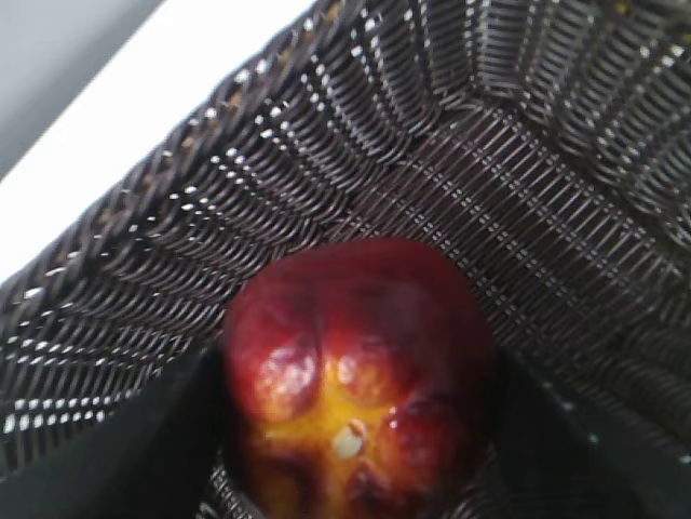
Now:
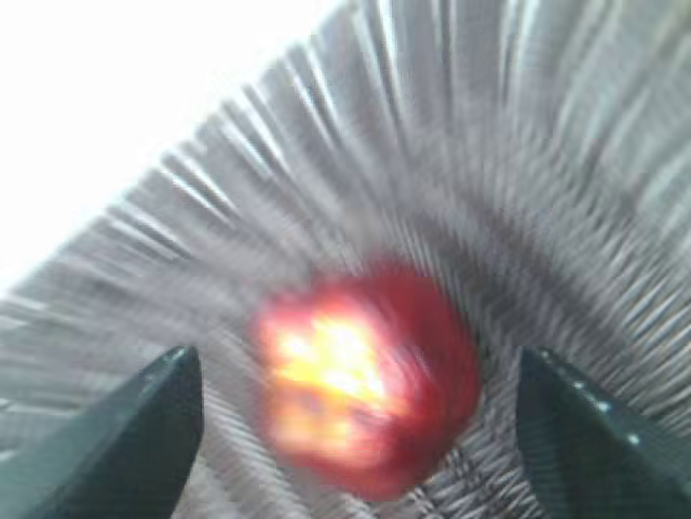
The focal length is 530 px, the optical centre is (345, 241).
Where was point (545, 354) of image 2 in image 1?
on the gripper
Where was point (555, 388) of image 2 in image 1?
on the gripper
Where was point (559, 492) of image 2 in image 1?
on the gripper
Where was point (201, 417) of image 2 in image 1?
on the gripper
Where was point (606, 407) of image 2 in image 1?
on the gripper
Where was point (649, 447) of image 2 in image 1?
on the gripper
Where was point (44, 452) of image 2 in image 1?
on the gripper
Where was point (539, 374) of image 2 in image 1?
on the gripper
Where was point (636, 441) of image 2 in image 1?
on the gripper
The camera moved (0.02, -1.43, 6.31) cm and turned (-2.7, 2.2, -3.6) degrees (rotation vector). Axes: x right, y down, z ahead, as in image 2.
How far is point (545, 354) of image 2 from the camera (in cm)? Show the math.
Match in image 1: it moves with the camera, so can't triangulate
Estimated depth: about 11.3 cm
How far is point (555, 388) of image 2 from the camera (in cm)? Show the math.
Match in image 1: it moves with the camera, so can't triangulate
Estimated depth: about 9.9 cm
